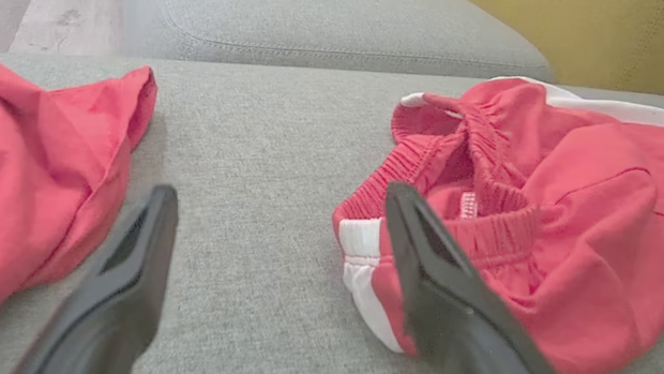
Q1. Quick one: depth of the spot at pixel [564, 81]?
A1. ~78.9 cm

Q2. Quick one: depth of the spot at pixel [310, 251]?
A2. ~22.6 cm

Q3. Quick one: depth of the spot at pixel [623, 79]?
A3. ~73.4 cm

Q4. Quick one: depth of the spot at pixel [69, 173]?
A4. ~19.5 cm

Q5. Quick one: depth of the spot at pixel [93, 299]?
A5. ~7.2 cm

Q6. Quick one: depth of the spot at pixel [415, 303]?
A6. ~8.8 cm

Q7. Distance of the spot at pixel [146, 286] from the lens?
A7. ~7.9 cm

